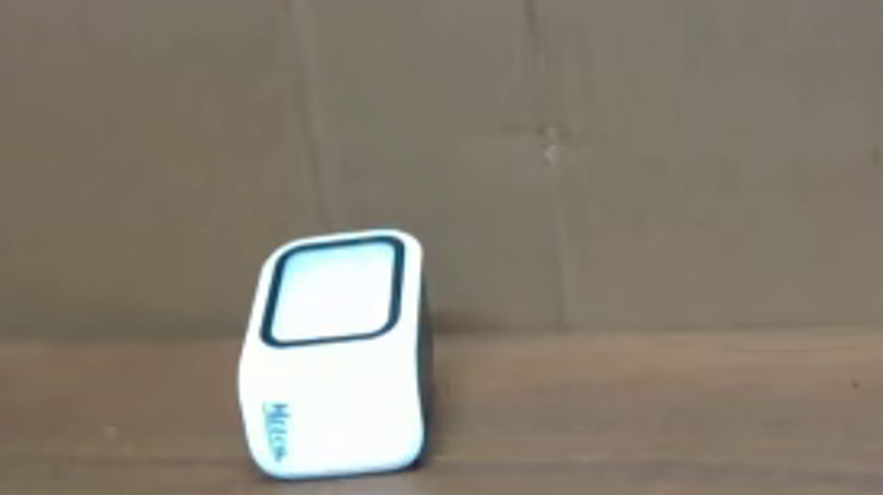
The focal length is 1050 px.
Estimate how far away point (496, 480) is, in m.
0.50
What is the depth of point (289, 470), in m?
0.53
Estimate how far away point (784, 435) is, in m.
0.50
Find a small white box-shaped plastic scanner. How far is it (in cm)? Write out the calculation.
Position in the image: (337, 321)
Edge pixels: (244, 354), (428, 354)
Span in the image = 428 − 244 = 184 px
Physical span ≈ 9.2 cm
Distance = focal length × physical span ÷ span in the image = 1050 × 9.2 ÷ 184 = 52.5 cm
